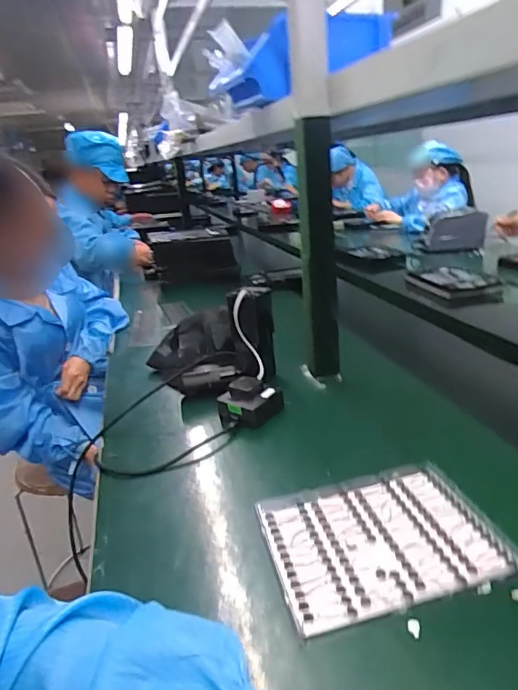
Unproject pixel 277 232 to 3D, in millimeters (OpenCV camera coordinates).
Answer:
(102, -599, 2642)

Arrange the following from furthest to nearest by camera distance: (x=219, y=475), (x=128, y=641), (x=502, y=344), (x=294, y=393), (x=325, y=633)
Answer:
1. (x=502, y=344)
2. (x=294, y=393)
3. (x=219, y=475)
4. (x=325, y=633)
5. (x=128, y=641)

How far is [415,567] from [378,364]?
45.2 centimetres

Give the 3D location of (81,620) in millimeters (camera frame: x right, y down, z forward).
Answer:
(-134, 207, 373)

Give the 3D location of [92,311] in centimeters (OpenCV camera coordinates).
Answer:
(-38.7, -7.7, 117.1)

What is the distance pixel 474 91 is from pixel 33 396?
110.9cm

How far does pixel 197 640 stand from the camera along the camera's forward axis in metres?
0.329

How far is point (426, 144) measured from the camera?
2.085 meters

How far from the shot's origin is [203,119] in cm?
191.4

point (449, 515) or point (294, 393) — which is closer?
point (449, 515)

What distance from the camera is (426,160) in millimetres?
2139

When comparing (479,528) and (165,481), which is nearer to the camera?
(479,528)

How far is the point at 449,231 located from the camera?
5.380ft

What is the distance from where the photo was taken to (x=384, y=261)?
5.359ft

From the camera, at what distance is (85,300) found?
3.834ft

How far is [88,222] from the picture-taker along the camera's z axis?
1760 millimetres

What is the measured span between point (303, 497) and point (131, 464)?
0.805 feet

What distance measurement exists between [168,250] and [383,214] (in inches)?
44.15

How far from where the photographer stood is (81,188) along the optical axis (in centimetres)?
180.5

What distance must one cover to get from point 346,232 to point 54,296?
59.97 inches

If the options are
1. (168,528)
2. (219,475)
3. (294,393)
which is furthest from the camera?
(294,393)

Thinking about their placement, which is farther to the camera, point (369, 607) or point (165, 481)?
point (165, 481)

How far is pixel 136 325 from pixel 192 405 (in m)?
0.503
